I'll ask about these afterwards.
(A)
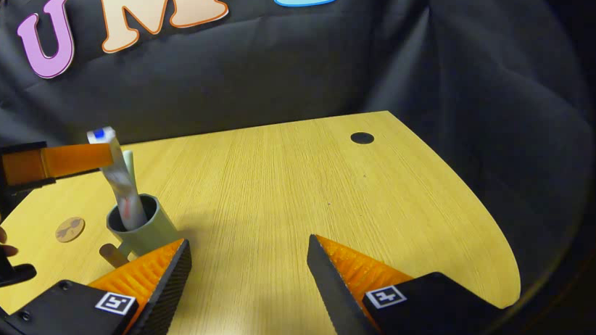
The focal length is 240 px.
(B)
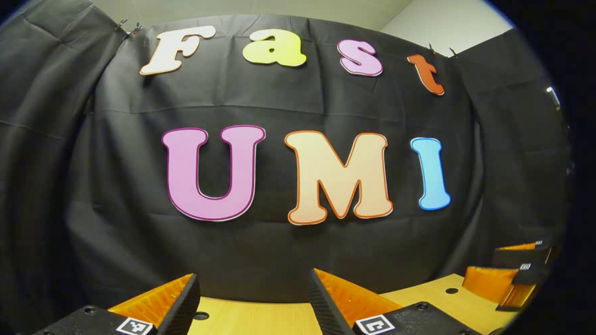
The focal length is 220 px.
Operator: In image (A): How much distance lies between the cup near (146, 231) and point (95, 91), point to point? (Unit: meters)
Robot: 0.602
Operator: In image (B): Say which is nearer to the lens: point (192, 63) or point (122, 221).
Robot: point (122, 221)
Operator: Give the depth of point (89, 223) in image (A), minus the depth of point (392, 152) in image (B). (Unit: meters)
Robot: -0.354
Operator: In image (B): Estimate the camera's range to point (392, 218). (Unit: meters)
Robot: 0.625
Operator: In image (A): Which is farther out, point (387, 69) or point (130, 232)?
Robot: point (387, 69)
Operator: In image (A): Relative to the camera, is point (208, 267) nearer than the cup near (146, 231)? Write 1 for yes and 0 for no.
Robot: 0
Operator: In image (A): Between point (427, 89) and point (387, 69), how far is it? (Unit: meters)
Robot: 0.166
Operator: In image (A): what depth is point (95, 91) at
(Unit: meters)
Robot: 0.463
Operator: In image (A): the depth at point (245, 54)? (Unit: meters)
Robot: 0.507
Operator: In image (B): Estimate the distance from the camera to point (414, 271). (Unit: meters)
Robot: 0.601
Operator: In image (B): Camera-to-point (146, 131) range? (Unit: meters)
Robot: 0.553
